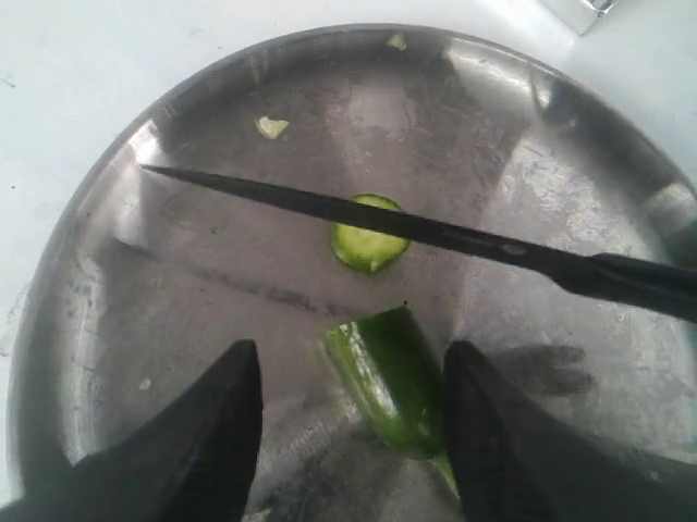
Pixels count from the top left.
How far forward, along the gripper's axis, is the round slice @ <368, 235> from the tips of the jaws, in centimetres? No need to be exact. 7
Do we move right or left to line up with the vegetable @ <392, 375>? right
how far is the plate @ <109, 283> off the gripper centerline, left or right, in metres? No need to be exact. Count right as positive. -0.08
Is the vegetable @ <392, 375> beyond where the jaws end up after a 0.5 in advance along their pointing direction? Yep.
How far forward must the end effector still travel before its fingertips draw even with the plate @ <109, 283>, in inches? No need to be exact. 2
